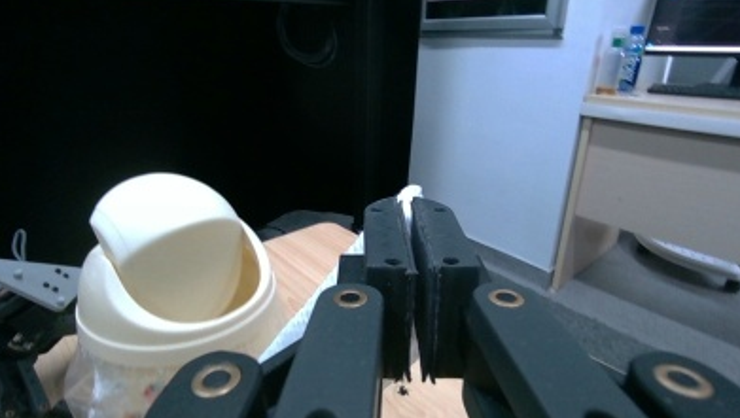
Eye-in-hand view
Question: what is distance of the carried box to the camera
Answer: I don't see any carried box in this image.

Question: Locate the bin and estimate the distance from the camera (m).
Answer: (173, 263), 0.27 meters

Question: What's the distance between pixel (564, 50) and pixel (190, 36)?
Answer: I'd say 1.22 meters.

